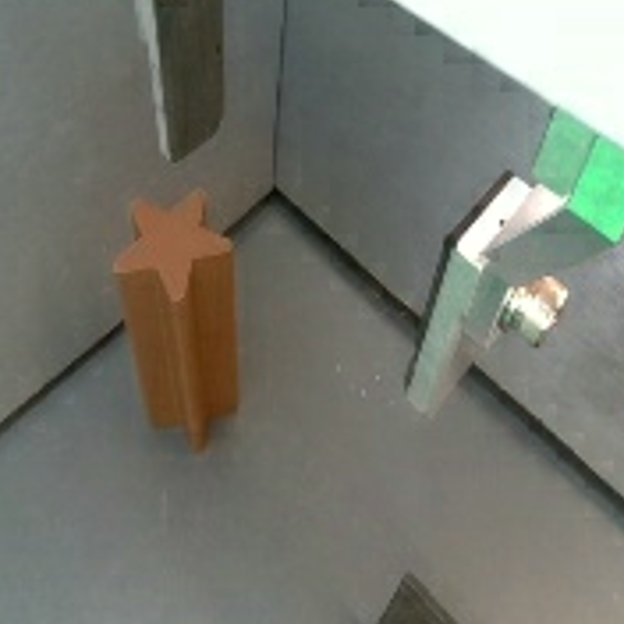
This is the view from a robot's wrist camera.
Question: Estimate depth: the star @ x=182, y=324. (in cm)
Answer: 24.4 centimeters.

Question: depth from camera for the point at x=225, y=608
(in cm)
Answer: 27.0 centimeters.

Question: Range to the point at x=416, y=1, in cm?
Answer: 8.1 centimeters.

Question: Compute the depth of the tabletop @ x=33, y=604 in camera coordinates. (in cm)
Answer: 26.2 centimeters.

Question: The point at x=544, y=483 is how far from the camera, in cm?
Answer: 32.0 centimeters.

